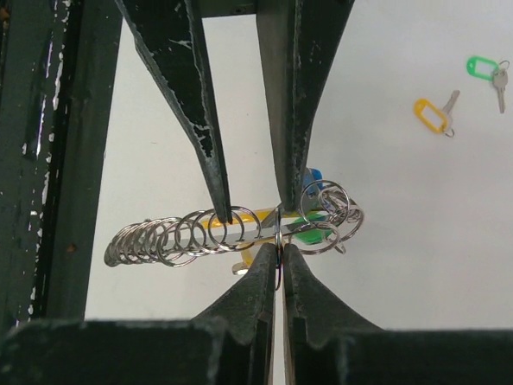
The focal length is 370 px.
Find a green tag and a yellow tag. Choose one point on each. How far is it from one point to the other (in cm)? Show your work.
Green tag: pixel (483, 67), depth ≈ 45.0 cm
Yellow tag: pixel (427, 112), depth ≈ 42.8 cm
Difference across the image ≈ 9.9 cm
Depth difference = 45.0 - 42.8 = 2.2 cm
Total distance = sqrt(difference across the image^2 + depth difference^2) = sqrt(9.9^2 + 2.2^2) = 10.1 cm
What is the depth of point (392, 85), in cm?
41.1
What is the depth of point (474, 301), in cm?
47.2
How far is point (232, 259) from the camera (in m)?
0.367
